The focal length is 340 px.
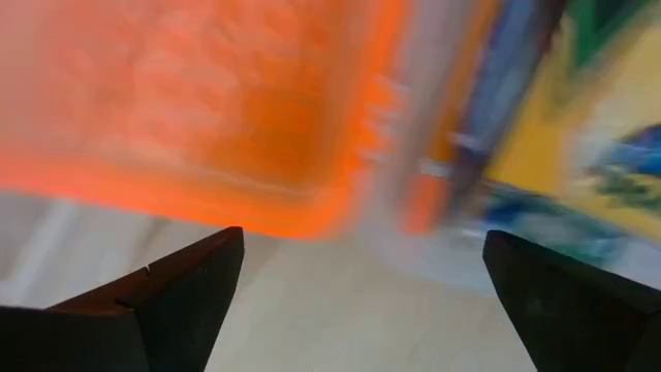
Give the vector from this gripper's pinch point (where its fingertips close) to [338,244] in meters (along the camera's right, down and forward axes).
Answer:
(-0.008, 0.005, 0.037)

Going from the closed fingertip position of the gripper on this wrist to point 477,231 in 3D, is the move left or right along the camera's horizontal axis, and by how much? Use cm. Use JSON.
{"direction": "right", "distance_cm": 5.0}

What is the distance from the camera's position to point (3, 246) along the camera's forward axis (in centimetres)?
15.8

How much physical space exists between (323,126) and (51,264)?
146mm

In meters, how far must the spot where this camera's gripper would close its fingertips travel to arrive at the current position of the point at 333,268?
0.04

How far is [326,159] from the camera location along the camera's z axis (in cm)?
14.2

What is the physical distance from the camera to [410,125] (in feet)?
0.44

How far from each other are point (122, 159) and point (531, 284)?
16.2 centimetres

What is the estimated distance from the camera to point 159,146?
14.6 centimetres

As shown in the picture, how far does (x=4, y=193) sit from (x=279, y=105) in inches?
5.35

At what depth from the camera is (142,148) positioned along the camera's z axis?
0.480ft

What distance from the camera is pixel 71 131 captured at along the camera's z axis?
14.7 cm

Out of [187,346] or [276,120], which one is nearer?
[187,346]

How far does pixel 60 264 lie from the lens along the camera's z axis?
0.517 feet

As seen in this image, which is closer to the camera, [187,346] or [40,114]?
[187,346]

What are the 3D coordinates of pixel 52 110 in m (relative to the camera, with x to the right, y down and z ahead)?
(-0.124, -0.035, 0.146)

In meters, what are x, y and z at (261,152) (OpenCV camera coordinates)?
(-0.031, -0.016, 0.144)

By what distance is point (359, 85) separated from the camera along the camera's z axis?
0.444 feet

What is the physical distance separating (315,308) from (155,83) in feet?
0.40

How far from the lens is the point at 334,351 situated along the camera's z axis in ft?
0.51

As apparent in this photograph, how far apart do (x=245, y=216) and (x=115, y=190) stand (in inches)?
2.40

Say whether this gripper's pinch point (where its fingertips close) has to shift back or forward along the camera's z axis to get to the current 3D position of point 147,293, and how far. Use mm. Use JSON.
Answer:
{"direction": "back", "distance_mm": 46}

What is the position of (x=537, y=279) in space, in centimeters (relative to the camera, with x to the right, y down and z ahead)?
(5.1, 2.2, 8.2)

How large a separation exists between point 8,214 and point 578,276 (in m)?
0.22

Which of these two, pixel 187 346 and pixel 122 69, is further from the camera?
pixel 122 69
